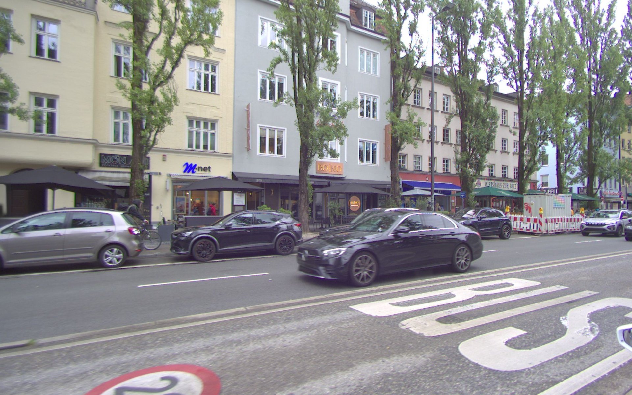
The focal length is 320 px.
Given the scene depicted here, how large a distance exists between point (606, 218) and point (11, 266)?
26.7m

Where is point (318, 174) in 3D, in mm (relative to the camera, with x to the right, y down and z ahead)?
(-23, -1854, 24879)

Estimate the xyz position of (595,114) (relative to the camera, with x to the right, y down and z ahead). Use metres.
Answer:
(29.27, -8.64, 34.25)

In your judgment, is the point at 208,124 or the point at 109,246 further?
the point at 208,124

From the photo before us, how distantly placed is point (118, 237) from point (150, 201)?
456 inches

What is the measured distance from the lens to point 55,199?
56.7ft

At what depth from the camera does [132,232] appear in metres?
9.10

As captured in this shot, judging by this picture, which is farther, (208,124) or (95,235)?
(208,124)

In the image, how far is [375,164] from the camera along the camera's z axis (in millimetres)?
27911

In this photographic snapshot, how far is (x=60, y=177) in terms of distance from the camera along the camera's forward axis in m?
12.2

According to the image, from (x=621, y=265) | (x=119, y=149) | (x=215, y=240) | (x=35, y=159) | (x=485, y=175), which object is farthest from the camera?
(x=485, y=175)

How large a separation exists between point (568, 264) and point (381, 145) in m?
21.4

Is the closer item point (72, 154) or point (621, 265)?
point (621, 265)

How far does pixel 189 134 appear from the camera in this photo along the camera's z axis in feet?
68.8

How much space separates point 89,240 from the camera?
855 cm

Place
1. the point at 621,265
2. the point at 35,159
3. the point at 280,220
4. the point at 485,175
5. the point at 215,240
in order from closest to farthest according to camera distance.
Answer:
1. the point at 621,265
2. the point at 215,240
3. the point at 280,220
4. the point at 35,159
5. the point at 485,175

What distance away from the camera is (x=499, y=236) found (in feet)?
53.7

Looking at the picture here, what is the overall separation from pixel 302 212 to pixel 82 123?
40.8 feet

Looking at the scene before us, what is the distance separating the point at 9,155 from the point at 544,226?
29478 millimetres

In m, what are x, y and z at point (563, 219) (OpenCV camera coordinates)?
(16.14, 1.22, 21.38)

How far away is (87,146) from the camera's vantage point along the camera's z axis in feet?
56.5

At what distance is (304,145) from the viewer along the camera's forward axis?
17.8 m

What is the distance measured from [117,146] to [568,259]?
21.2 metres
